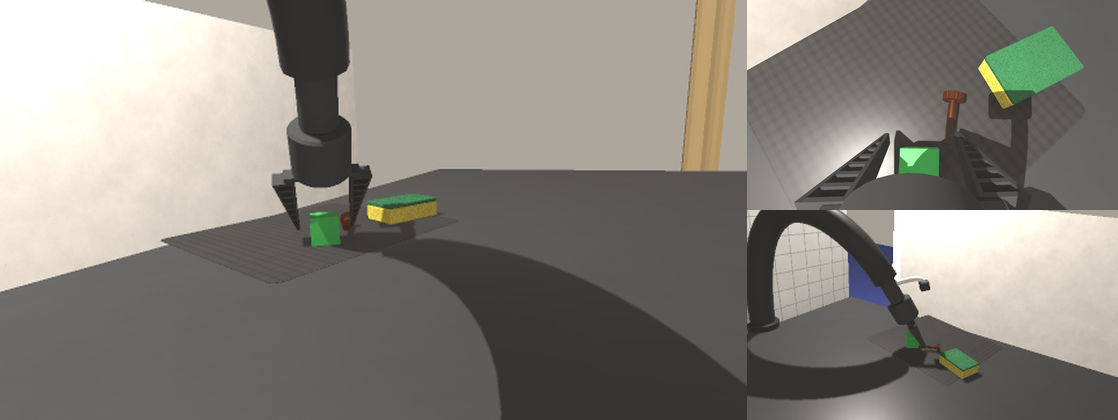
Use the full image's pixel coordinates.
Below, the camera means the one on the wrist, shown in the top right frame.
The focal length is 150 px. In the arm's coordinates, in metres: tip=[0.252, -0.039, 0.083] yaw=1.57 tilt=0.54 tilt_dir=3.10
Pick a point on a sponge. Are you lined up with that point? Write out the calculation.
Sponge: at (1029, 66)
Where the gripper would land: (922, 137)
Gap right in the picture ≈ 0.117 m
Gap up in the picture ≈ 0.072 m
Picture right, in the arm's axes = (cos(yaw), sin(yaw)) = (cos(1.57), sin(1.57)) = (0.001, 1.000)
Picture up, in the arm's axes = (-sin(yaw), cos(yaw)) = (-1.000, 0.001)
Move = gap right × picture right + gap up × picture up = 0.117 × (0.001, 1.000) + 0.072 × (-1.000, 0.001) = (-0.072, 0.117) m
Goal = tip + move = (0.252, -0.039) + (-0.072, 0.117) = (0.180, 0.078) m
Length of the move = √((-0.072)² + 0.117²) = 0.137 m
Lined up (within 0.02 m)? 0.137 ≥ 0.02, so no
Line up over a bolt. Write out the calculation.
Bolt: at (952, 101)
Where the gripper would land: (922, 137)
Gap right in the picture ≈ 0.034 m
Gap up in the picture ≈ 0.037 m
Picture right, in the arm's axes = (cos(yaw), sin(yaw)) = (cos(1.57), sin(1.57)) = (0.001, 1.000)
Picture up, in the arm's axes = (-sin(yaw), cos(yaw)) = (-1.000, 0.001)
Move = gap right × picture right + gap up × picture up = 0.034 × (0.001, 1.000) + 0.037 × (-1.000, 0.001) = (-0.037, 0.034) m
Goal = tip + move = (0.252, -0.039) + (-0.037, 0.034) = (0.215, -0.005) m
Length of the move = √((-0.037)² + 0.034²) = 0.050 m
Lined up already (within 0.02 m)? 0.050 ≥ 0.02, so no
